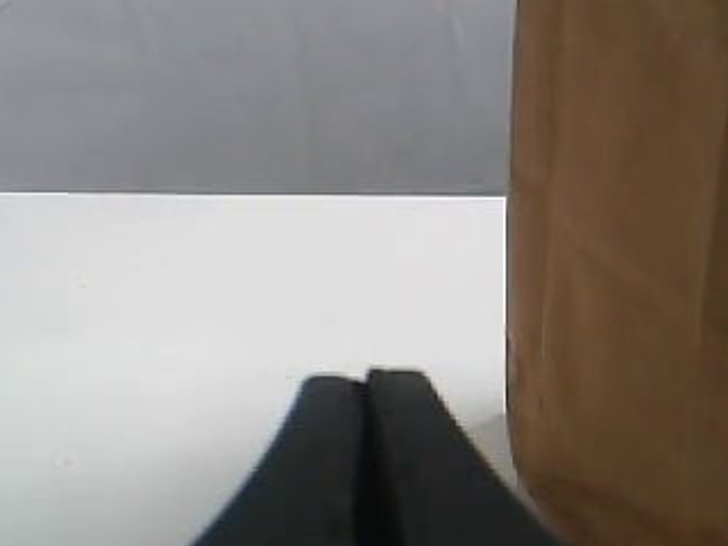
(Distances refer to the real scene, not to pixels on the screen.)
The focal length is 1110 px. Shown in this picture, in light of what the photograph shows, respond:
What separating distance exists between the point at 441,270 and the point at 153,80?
0.394 metres

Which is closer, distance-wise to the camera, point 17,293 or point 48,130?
point 17,293

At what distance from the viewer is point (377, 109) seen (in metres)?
0.901

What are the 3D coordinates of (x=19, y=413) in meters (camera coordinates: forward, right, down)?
(0.487, -0.149, 0.060)

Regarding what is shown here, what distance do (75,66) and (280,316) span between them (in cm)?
42.0

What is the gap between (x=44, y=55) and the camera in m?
0.873

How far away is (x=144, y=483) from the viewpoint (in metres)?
0.443

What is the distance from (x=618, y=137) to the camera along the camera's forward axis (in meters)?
0.293

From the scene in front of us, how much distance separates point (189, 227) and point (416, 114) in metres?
0.314

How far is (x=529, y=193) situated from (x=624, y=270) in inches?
1.95

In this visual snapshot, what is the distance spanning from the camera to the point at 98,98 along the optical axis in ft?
2.927

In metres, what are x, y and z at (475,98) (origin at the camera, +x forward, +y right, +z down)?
(0.899, 0.090, -0.142)

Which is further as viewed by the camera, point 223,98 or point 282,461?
point 223,98

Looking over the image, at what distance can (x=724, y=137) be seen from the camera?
261 millimetres

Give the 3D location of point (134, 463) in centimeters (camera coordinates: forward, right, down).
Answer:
(45.4, -9.2, 7.6)

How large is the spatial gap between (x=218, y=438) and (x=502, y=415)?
118mm

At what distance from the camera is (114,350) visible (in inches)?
20.85

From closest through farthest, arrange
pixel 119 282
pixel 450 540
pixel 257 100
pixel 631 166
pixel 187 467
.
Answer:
1. pixel 450 540
2. pixel 631 166
3. pixel 187 467
4. pixel 119 282
5. pixel 257 100

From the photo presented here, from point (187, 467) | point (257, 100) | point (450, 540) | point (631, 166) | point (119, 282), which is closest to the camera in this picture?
point (450, 540)

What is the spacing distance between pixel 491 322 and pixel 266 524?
18.06 inches

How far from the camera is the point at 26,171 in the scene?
926mm

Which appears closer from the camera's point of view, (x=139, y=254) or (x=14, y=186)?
(x=139, y=254)

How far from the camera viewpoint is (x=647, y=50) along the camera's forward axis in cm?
27.5
